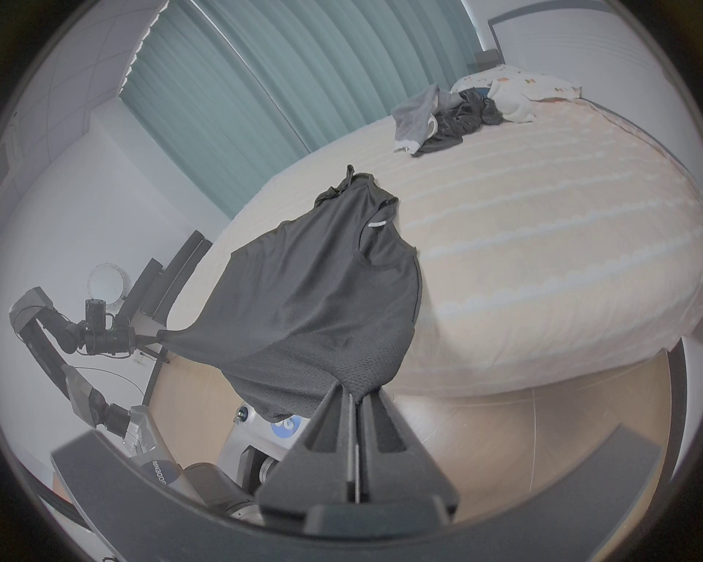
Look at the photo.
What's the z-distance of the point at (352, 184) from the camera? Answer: Roughly 0.465m from the viewpoint.
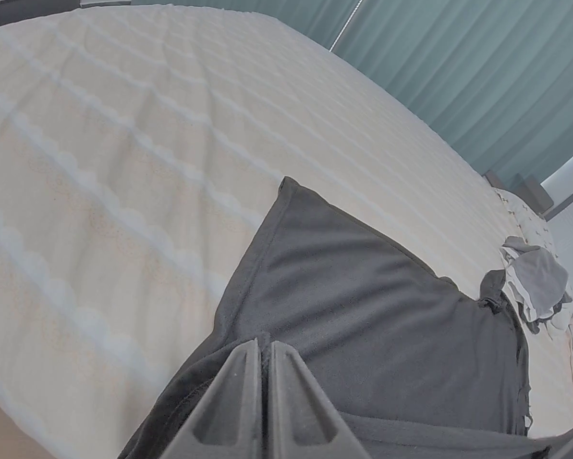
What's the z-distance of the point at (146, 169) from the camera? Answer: Roughly 0.200m from the viewpoint.
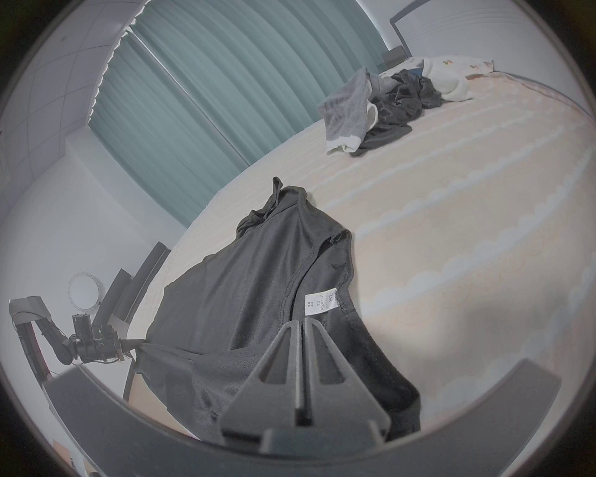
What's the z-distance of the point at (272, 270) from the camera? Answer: Roughly 0.198m from the viewpoint.
